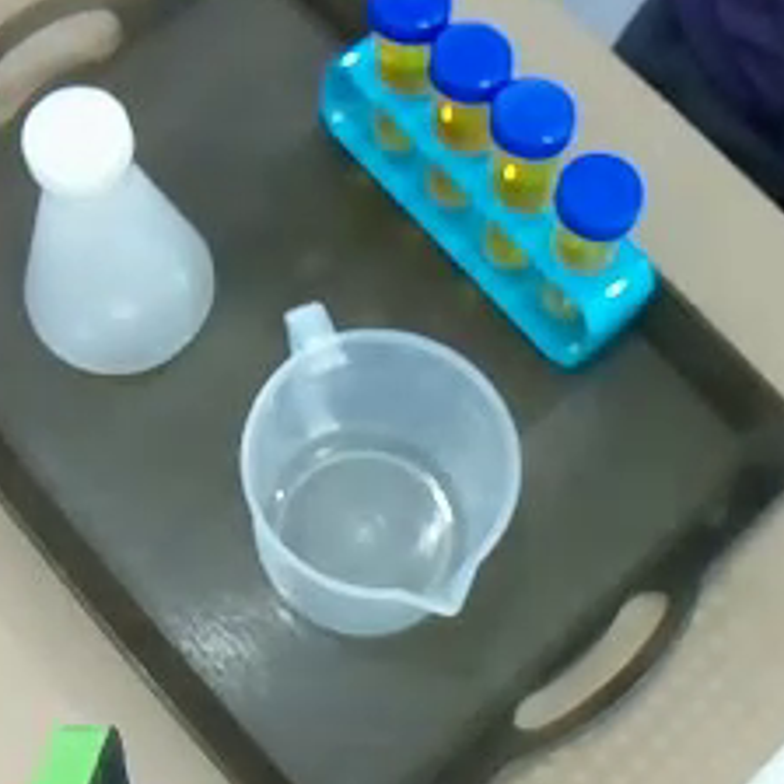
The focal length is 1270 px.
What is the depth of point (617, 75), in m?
0.641
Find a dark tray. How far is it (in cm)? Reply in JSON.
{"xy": [656, 449], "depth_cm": 56.5}
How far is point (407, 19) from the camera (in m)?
0.499
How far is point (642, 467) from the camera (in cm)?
56.1
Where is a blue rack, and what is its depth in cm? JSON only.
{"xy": [565, 309], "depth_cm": 54.5}
